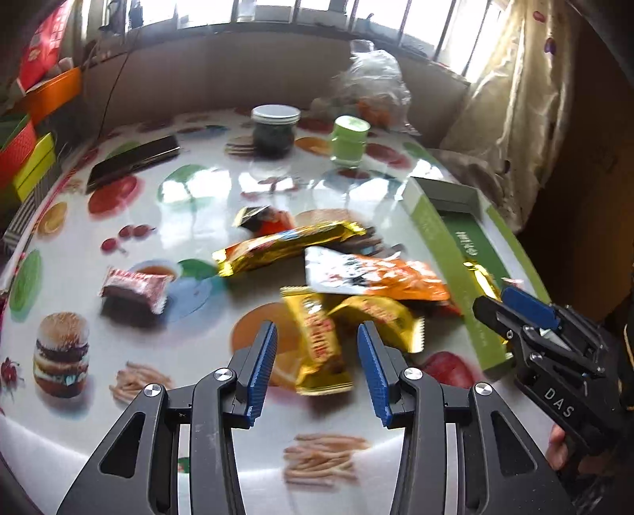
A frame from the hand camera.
Q1. Where along the depth axis is the spot at (204, 213), counting from the camera (millimetres)?
A1. ~235 mm

Q2. If you stretched a string from the spot at (211, 423) straight to the spot at (506, 158), how long would it be (millimetres)?
A2. ~774 mm

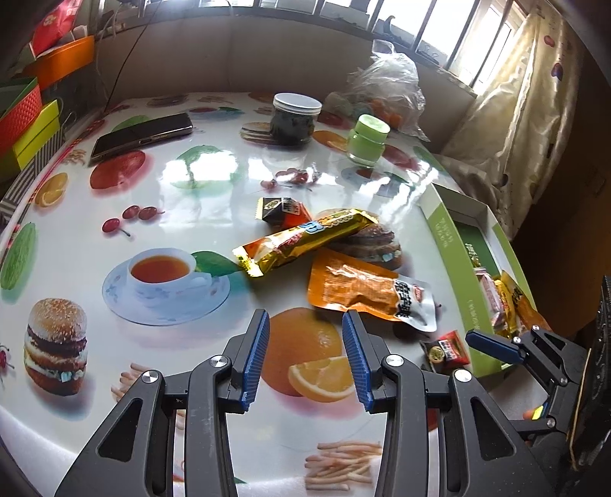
Q3. Where along the depth axis is the spot at (167, 172), counting from the camera (millimetres)?
A3. ~223 mm

Q4. If you stretched a string from the spot at (229, 422) straight to the spot at (197, 359), how long would it be (millimetres)?
A4. ~47 mm

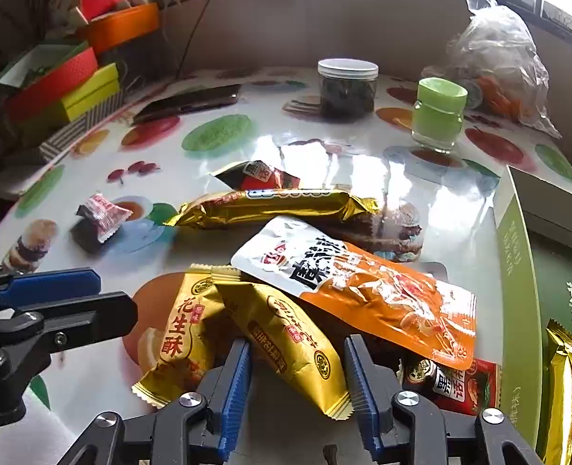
Q5. Where along the depth axis is the spot at (360, 279), counting from the camera (millimetres)?
A5. ~125 mm

Q6. If you stretched a string from the spot at (270, 97) straight to the spot at (193, 158), how long would it be (millimetres)?
A6. ~172 mm

